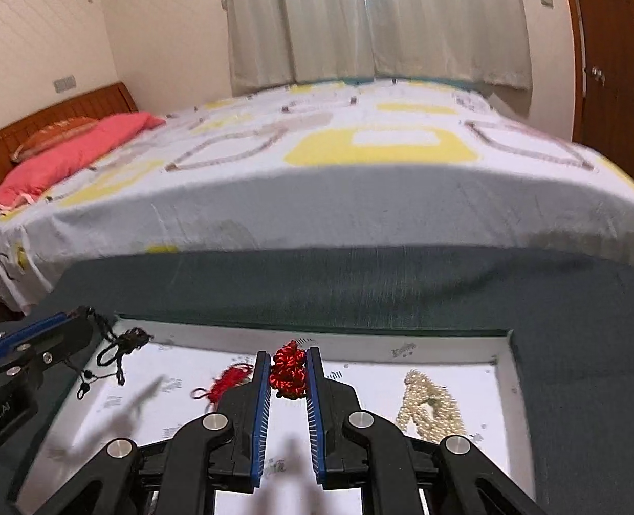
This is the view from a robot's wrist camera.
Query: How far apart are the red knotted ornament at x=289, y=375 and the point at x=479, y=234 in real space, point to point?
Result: 30.6 centimeters
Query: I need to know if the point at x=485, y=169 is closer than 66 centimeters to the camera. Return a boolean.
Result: true
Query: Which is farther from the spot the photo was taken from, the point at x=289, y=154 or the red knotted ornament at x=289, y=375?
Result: the point at x=289, y=154
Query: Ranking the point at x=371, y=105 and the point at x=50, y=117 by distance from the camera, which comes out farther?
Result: the point at x=50, y=117
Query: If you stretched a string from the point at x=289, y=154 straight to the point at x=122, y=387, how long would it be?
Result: 36.1 centimeters
